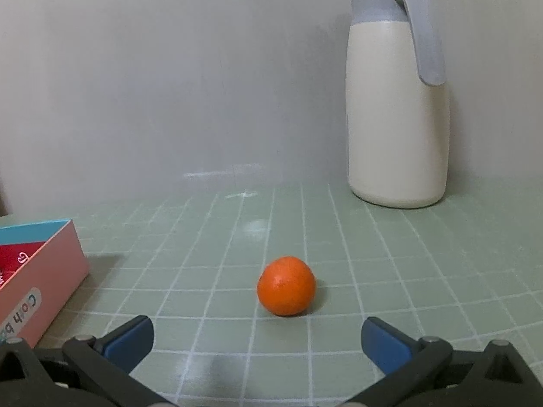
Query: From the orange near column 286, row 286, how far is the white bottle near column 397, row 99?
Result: Straight-line distance, the orange near column 286, row 286 to the white bottle near column 397, row 99: 223 mm.
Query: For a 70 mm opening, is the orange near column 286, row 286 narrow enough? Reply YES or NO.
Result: YES.
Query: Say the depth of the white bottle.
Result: The white bottle has a depth from the camera of 276 mm.
